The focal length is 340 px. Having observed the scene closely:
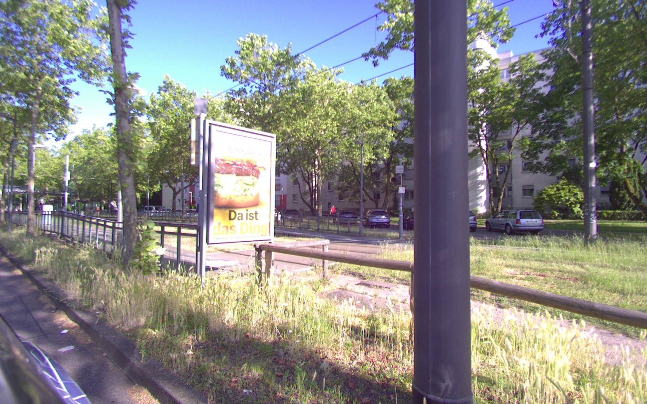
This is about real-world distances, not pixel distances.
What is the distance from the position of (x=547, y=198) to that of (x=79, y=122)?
40.6 metres

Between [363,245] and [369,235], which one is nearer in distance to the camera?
[363,245]

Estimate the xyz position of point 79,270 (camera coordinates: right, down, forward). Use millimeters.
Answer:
(-4722, 1349, 6650)

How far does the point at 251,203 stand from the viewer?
5892mm

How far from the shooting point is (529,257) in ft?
30.6

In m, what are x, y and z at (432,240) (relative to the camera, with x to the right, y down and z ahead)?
(4.82, 1.64, 14.23)

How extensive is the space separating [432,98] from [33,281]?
775 centimetres

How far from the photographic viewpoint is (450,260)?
834 cm

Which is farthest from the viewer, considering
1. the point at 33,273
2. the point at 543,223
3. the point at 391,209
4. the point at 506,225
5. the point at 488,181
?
the point at 391,209

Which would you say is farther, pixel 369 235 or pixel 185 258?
pixel 369 235

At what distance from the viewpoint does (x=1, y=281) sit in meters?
6.87

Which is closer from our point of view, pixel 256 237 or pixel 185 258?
pixel 256 237

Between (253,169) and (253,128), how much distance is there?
2.35ft

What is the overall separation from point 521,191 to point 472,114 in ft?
139

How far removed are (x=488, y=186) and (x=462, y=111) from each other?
4141 cm

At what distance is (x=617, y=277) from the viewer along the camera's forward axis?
607 cm

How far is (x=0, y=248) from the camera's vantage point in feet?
38.3

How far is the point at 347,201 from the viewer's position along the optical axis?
52072 millimetres

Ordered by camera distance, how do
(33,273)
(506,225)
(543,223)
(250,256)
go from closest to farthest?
(33,273) → (250,256) → (543,223) → (506,225)

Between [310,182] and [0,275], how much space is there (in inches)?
1744

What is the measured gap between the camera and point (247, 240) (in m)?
5.84

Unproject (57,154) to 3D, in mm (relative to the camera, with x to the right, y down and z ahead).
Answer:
(-48977, -8474, 63089)

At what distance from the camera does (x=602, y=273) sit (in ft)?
20.4
